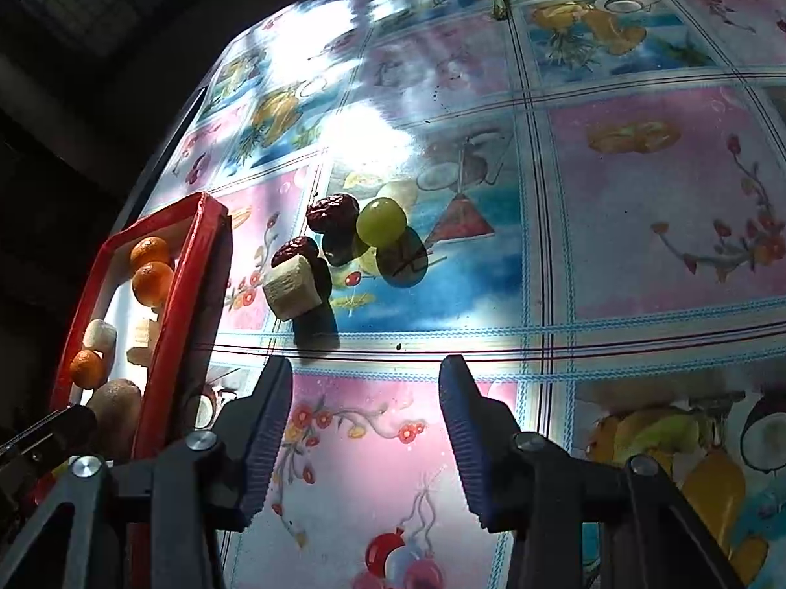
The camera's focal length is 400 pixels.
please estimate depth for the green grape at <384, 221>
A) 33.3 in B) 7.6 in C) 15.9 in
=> B)
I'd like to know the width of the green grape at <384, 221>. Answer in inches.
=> 1.0 in.
